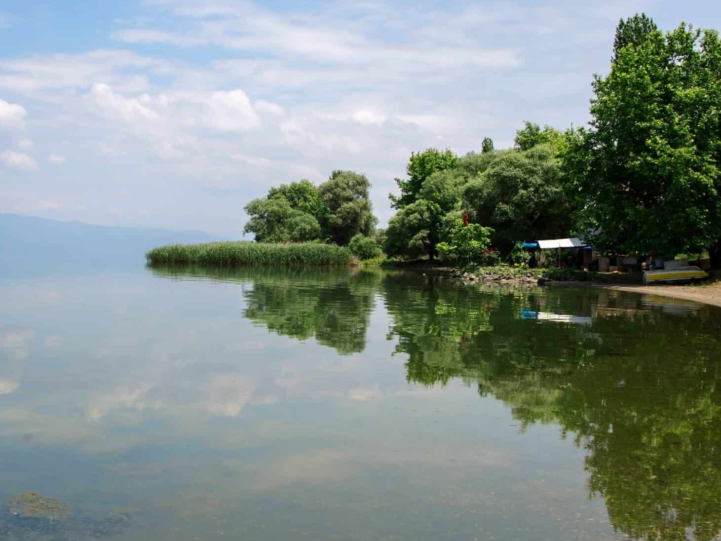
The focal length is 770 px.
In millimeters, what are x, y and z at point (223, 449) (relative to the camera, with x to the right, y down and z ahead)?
(-1970, 2546, 10989)

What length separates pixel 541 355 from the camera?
20437mm

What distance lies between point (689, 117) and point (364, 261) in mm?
39703

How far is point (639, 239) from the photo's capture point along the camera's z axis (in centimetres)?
4763

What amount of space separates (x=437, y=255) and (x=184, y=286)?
3804 centimetres

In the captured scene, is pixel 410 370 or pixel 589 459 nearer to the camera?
pixel 589 459

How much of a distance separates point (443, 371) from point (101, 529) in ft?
36.3

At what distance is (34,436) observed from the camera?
36.8 feet

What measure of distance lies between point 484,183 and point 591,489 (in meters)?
55.3

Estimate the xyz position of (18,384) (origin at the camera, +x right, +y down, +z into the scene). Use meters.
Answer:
(-6.80, 2.27, 14.86)

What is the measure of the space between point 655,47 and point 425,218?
27201 millimetres

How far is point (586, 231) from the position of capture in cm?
5442

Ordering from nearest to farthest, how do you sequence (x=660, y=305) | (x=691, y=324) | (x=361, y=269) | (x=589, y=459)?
(x=589, y=459) → (x=691, y=324) → (x=660, y=305) → (x=361, y=269)

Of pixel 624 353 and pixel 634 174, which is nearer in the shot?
pixel 624 353

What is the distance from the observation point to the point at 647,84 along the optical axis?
45.0m

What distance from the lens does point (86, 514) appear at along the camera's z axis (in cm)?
817

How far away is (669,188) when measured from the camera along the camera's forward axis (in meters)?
44.5

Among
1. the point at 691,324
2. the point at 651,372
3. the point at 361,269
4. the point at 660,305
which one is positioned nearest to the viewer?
the point at 651,372

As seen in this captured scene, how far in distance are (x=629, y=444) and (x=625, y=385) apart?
4.70 metres

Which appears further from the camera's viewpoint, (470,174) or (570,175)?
(470,174)

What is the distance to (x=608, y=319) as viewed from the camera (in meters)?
29.3

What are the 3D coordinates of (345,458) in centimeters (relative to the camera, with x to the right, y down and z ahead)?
(-23, 257, 1076)

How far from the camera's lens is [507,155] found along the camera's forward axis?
6396 centimetres
